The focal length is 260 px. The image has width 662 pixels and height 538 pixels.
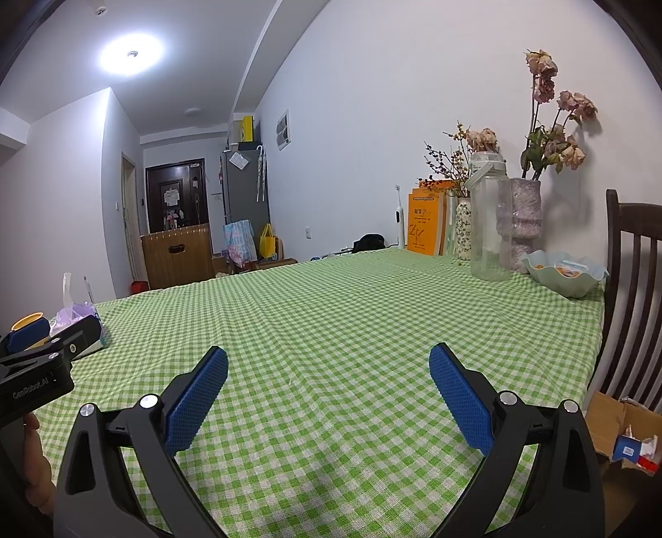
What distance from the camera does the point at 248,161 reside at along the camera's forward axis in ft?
9.02

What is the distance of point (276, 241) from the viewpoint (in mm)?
2822

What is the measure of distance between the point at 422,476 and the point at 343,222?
1.47m

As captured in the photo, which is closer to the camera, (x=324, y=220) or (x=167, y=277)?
(x=167, y=277)

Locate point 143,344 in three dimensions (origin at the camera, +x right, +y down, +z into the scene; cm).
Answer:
(-30.1, 11.3, 32.3)

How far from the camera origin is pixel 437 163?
2.381 feet

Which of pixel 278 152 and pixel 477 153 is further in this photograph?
pixel 278 152

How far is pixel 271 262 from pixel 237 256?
50.3cm

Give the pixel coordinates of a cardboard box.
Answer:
(617, 431)

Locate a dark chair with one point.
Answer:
(633,298)

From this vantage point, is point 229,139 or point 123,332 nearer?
point 123,332

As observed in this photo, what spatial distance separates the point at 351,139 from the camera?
1.26 m

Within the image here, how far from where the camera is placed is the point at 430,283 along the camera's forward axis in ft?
1.69

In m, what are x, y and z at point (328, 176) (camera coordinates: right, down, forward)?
(-0.007, -0.640, 1.583)

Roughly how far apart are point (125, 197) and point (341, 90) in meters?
3.46

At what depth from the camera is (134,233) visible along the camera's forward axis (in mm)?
2959

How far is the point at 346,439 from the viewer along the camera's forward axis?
6.67 inches

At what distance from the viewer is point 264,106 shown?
2.56 metres

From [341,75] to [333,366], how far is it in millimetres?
1574
